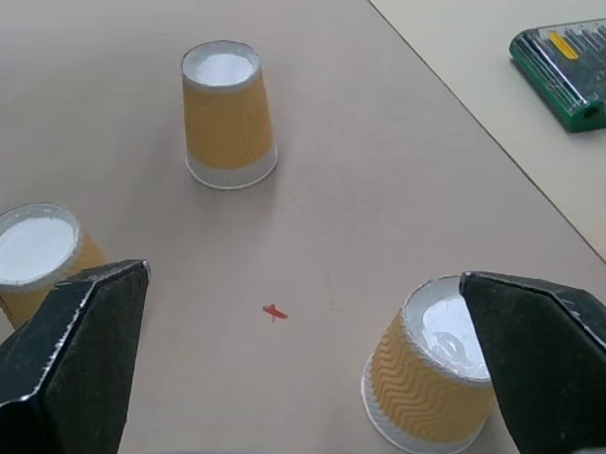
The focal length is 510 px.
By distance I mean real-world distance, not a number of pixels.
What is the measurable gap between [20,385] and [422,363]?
0.206 metres

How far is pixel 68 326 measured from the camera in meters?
0.064

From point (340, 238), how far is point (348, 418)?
13.6cm

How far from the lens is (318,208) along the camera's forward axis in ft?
1.311

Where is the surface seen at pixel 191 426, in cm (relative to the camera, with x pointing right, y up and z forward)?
(-6.5, -11.7, 28.7)

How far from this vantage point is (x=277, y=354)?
12.59 inches

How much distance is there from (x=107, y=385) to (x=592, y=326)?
6.9cm

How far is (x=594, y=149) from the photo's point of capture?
0.454 meters

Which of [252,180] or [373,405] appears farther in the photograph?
[252,180]

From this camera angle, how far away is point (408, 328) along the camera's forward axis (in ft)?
0.789

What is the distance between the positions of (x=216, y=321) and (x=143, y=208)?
115 mm

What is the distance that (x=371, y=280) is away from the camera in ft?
1.181

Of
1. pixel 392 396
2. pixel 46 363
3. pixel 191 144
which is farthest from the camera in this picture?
pixel 191 144

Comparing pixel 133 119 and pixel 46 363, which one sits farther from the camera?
pixel 133 119

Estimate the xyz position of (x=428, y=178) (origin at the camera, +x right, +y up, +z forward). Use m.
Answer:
(0.103, 0.040, 0.427)

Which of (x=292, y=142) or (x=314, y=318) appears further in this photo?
(x=292, y=142)

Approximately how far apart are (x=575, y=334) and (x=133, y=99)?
0.457 meters

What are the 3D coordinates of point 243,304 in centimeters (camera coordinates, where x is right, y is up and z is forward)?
(-4.1, -5.3, 34.1)

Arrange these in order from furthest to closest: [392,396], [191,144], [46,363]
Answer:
[191,144] → [392,396] → [46,363]

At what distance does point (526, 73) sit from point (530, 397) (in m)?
0.478

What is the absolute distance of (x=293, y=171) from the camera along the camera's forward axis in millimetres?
422

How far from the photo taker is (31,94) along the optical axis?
46.1 cm

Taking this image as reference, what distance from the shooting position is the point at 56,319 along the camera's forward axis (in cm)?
6.5
